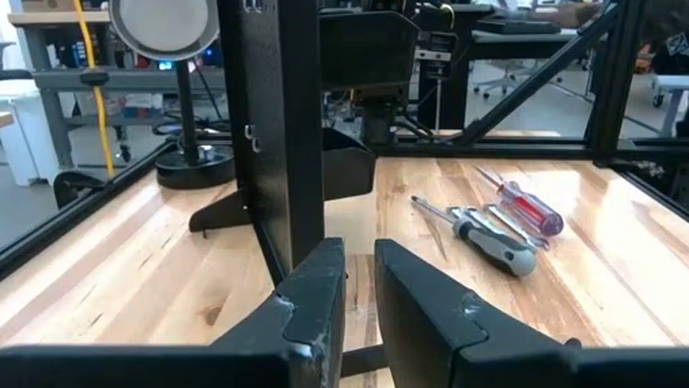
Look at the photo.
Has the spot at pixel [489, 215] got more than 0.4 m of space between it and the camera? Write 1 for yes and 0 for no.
1
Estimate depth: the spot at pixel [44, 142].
Approximately 248.9 cm.
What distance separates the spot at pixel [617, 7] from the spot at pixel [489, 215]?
The distance is about 38.2 cm.
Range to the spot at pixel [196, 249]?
The camera is 46.1 cm from the spot at pixel [196, 249].
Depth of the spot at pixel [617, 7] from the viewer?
Estimated at 63.9 cm.
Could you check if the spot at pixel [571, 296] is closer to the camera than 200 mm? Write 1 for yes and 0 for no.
0
